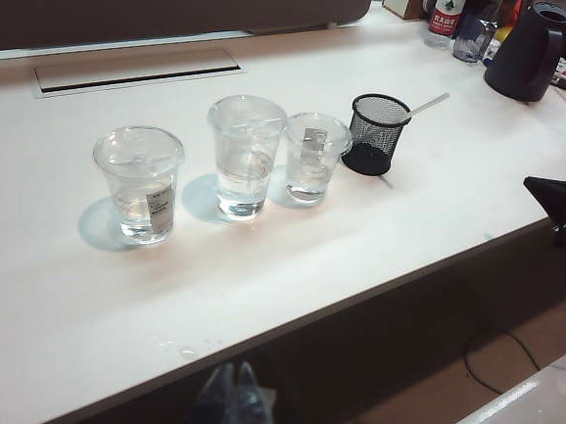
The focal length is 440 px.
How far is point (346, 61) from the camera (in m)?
1.030
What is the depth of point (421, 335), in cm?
134.7
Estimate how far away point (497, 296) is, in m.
1.501
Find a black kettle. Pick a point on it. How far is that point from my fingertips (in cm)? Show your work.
Where the fingertips would meet: pixel (235, 383), depth ≈ 9.5 cm
Black kettle: pixel (521, 70), depth ≈ 96.1 cm
Forward = object depth − fingertip depth = 96.1 − 9.5 = 86.6 cm
Right of the fingertips ≈ 53.1 cm
Down from the fingertips ≈ -33.0 cm
Distance = √(forward² + right² + down²) = √(86.6² + 53.1² + (-33.0)²) = 106.8 cm
